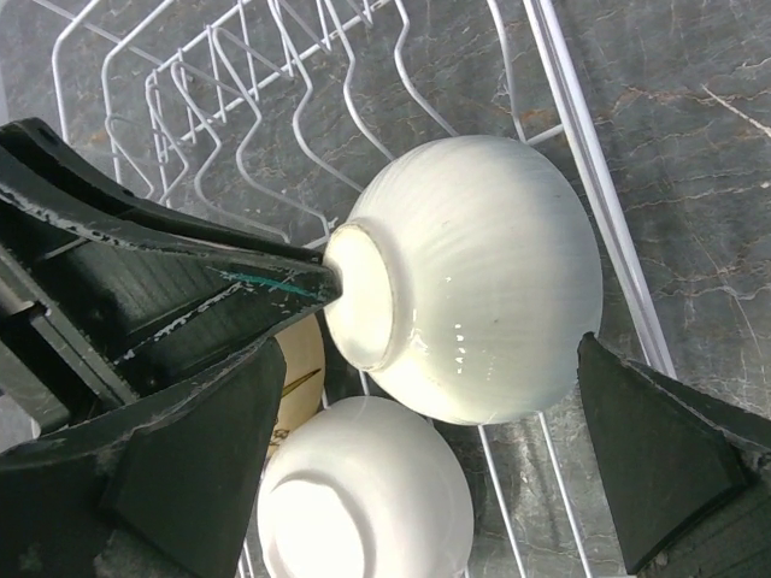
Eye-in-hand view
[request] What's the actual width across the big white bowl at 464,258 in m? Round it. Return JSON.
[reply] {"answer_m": 0.09}
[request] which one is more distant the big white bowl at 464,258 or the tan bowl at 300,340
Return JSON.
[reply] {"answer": "tan bowl"}
